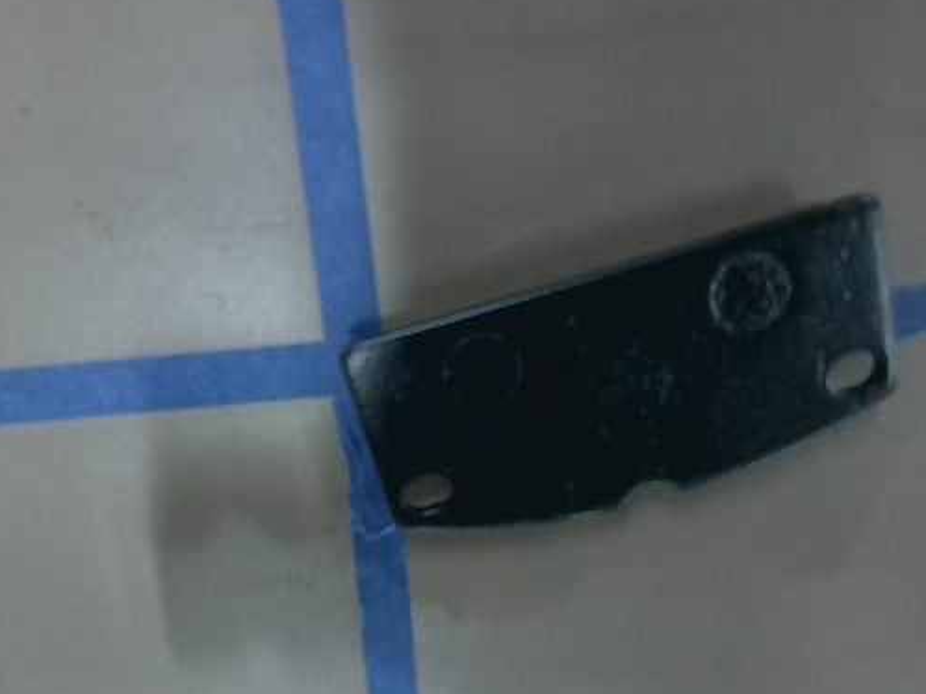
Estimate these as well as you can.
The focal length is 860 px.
Tell me how long the flat black plate is, end to end. Report lengths in millimetres.
Answer: 89
I'm curious how wide the flat black plate is. Report lengths in millimetres.
Answer: 38
What's the depth of the flat black plate in this frame, in millimetres?
Answer: 143
